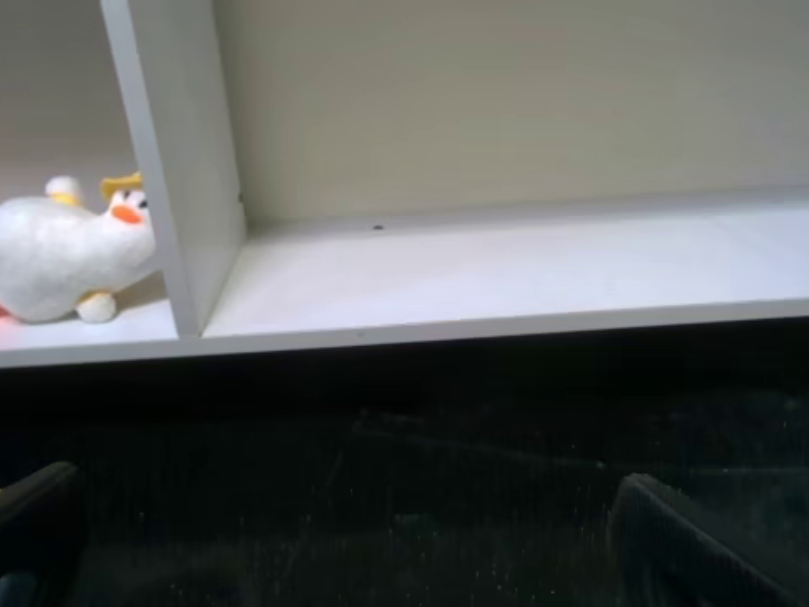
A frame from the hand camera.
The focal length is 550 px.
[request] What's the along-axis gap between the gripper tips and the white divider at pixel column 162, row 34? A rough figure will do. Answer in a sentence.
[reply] The forward offset of the white divider at pixel column 162, row 34 from the gripper's fingertips along the approach axis is 244 mm.
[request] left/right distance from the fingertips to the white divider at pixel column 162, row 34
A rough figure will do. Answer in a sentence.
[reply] The off-center distance of the white divider at pixel column 162, row 34 from the gripper centerline is 102 mm left.
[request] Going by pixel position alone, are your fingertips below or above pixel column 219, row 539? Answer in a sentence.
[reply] In the image, the fingertips are above pixel column 219, row 539.
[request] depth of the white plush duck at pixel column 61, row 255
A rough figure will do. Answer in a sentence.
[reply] The depth of the white plush duck at pixel column 61, row 255 is 314 mm.
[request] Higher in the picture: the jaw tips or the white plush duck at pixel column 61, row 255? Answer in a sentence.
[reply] In the picture, the white plush duck at pixel column 61, row 255 appears higher than the jaw tips.
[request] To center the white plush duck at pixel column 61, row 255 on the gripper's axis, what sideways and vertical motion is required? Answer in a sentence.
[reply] In the tool frame, pointing the fingers straight at the white plush duck at pixel column 61, row 255 calls for a shift of 169 mm left and 48 mm down.
